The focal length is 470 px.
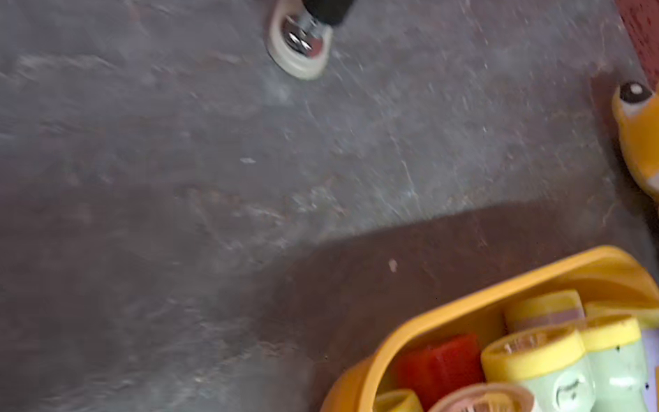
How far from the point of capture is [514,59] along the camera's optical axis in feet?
1.375

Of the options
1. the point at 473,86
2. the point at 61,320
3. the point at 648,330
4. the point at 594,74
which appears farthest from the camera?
the point at 594,74

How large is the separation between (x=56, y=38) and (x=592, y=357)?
11.27 inches

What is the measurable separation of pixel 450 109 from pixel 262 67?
0.144 m

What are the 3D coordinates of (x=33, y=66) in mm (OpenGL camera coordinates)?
(-127, 55, -225)

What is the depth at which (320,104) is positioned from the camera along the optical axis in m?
0.293

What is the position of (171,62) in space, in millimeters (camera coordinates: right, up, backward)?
(-79, 67, -257)

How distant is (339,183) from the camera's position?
0.910 feet

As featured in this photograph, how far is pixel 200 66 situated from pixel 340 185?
0.094 metres

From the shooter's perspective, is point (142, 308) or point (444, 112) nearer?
point (142, 308)

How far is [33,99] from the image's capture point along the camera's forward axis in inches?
8.60

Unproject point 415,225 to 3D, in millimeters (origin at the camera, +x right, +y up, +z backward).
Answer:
(55, -12, -292)

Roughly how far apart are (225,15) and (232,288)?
149 millimetres

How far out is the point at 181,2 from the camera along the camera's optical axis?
275 millimetres

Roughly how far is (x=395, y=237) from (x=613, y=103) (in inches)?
11.71

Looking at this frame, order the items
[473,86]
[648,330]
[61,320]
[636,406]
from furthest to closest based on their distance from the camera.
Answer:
[473,86] > [648,330] > [636,406] > [61,320]

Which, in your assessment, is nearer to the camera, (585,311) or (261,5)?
(585,311)

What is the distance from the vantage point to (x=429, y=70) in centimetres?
35.6

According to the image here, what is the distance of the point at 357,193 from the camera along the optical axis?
0.921 ft

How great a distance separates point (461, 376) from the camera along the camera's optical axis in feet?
0.694

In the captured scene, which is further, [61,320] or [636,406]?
[636,406]

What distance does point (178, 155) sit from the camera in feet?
0.782

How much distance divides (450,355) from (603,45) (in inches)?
18.04
